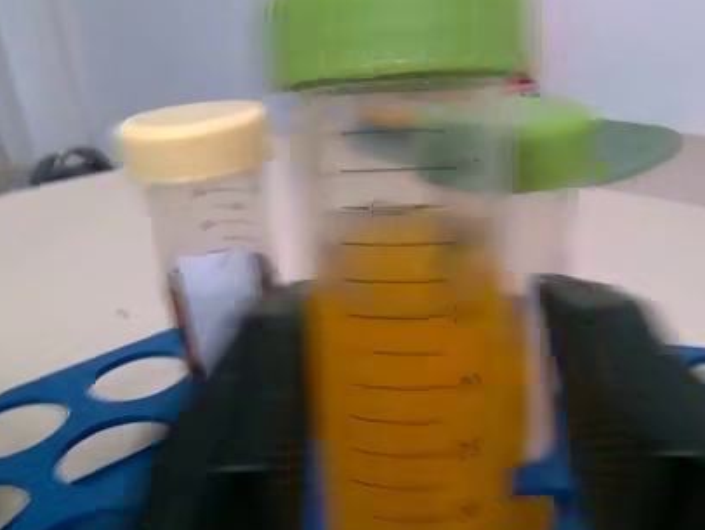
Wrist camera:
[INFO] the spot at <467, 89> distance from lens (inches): 3
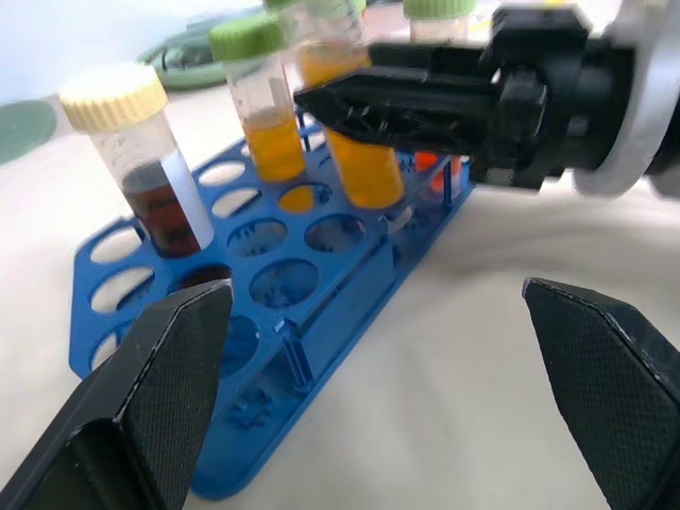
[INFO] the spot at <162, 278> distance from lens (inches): 7
